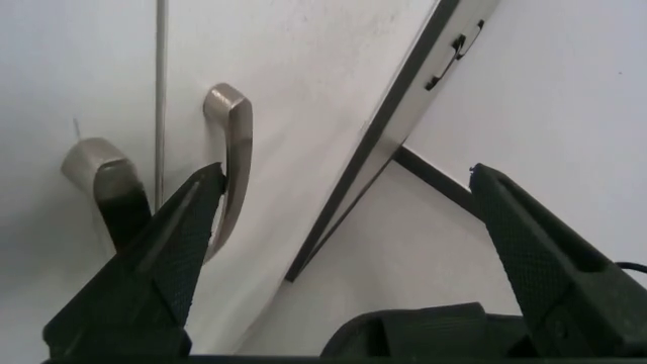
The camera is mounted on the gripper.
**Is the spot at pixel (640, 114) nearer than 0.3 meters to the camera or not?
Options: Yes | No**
No

